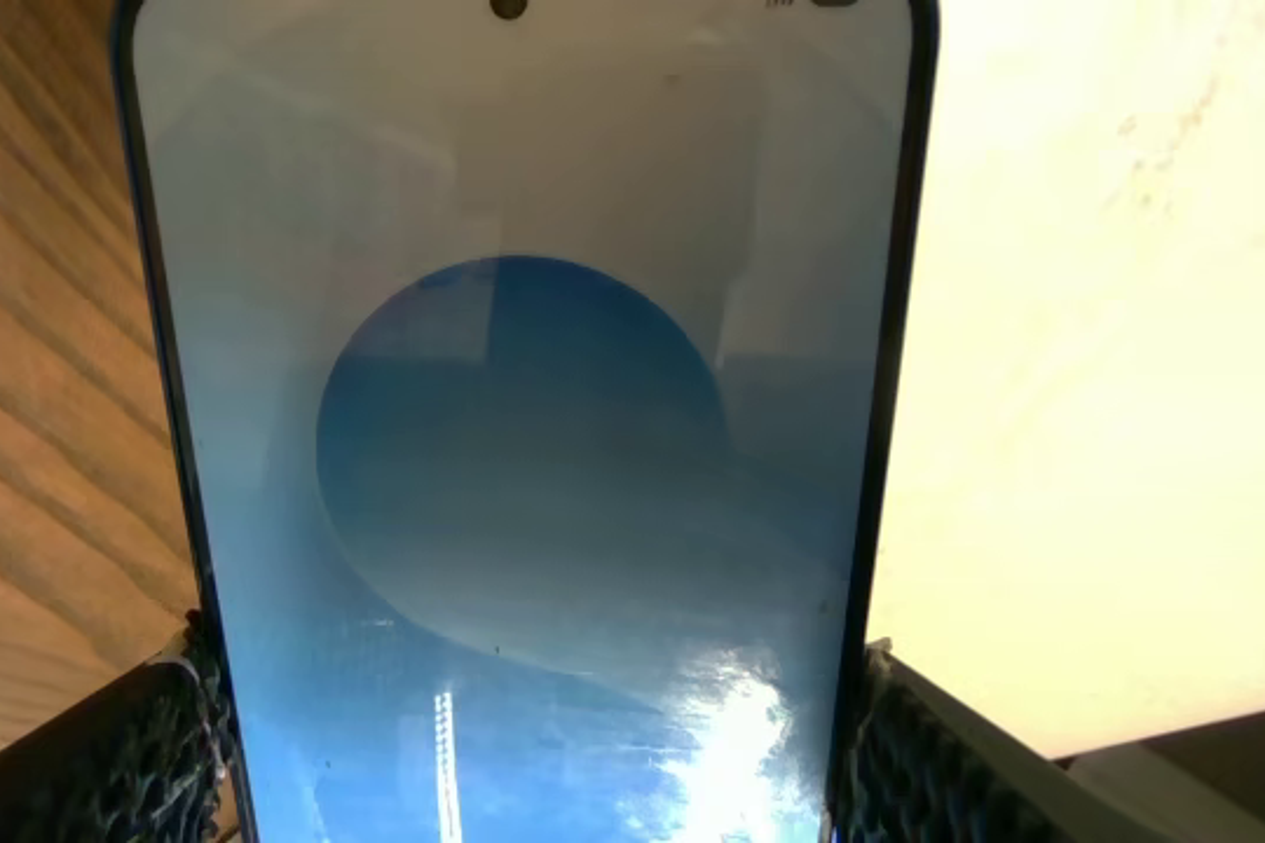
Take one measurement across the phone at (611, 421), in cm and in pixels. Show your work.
Actual span ≈ 7.5 cm
Endpoints: (172, 421), (889, 421)
Span in the image = 889 − 172 = 717 px
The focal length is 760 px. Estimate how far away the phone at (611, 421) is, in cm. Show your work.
Distance from the camera = focal length × actual span / span in the image = 760 × 7.5 / 717 = 7.9 cm
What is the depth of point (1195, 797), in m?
0.724
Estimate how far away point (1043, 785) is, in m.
0.064
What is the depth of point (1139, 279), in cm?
30.1
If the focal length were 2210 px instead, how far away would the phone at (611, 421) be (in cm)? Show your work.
Distance from the camera = focal length × actual span / span in the image = 2210 × 7.5 / 717 = 23.1 cm
